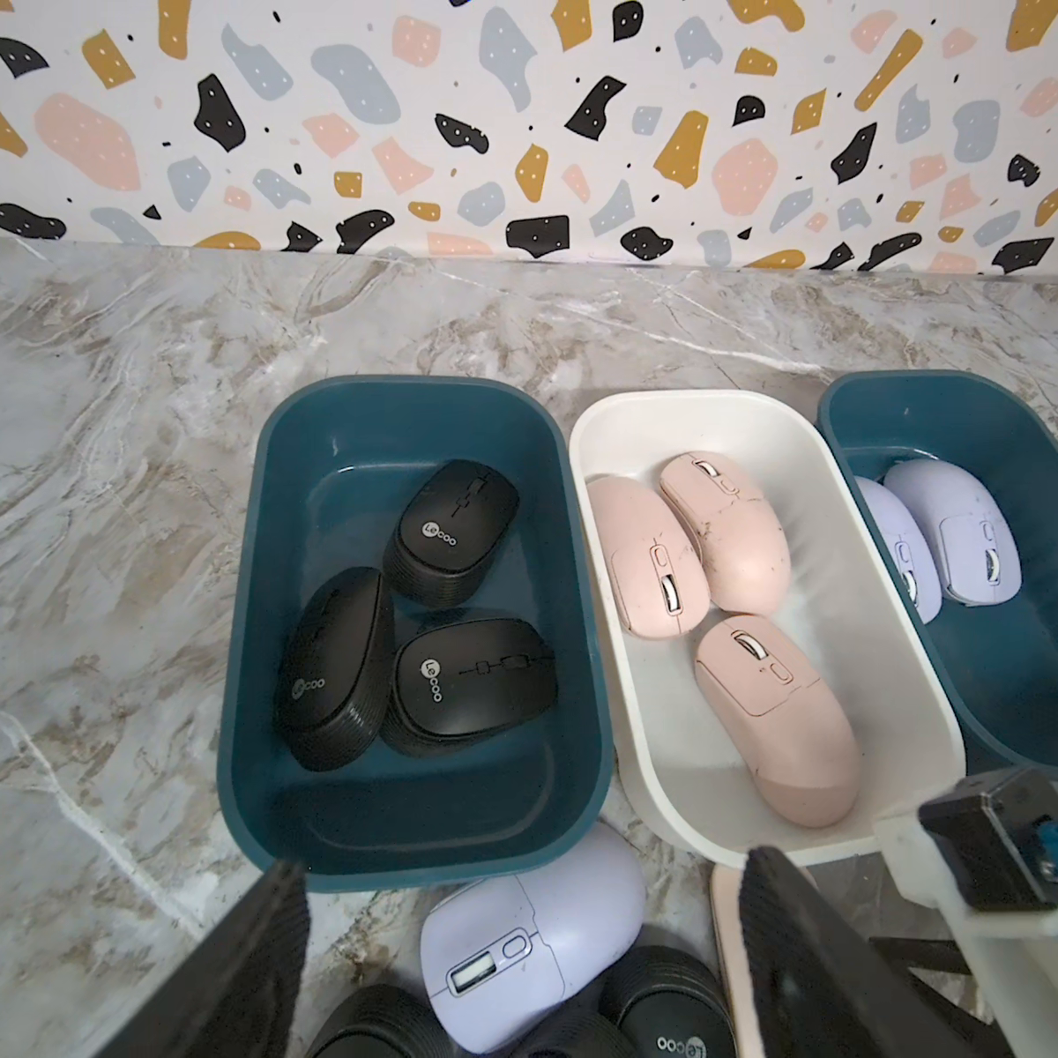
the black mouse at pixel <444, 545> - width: 6 centimeters
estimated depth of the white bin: 32 centimeters
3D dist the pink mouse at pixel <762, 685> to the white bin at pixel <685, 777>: 6 centimeters
